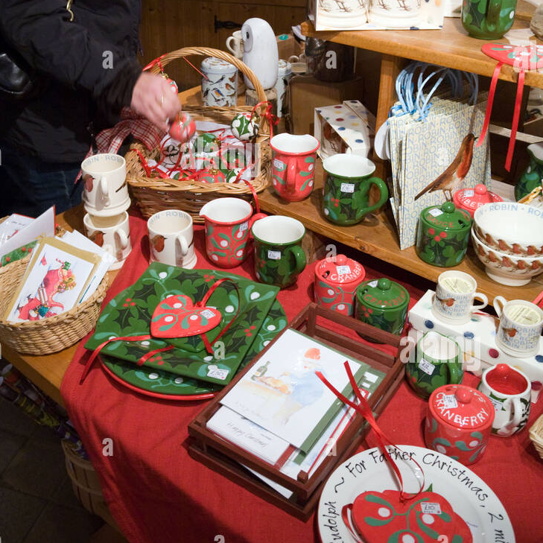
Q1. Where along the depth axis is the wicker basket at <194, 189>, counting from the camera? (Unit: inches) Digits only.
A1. 67.3

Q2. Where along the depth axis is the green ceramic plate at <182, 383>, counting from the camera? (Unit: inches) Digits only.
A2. 54.4

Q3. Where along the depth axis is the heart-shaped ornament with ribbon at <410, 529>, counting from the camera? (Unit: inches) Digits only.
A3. 45.5

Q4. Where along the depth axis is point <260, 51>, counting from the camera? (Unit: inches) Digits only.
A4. 78.2

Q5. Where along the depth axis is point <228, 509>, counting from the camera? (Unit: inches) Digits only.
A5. 48.1

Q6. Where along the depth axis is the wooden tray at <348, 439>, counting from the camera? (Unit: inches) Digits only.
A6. 50.5

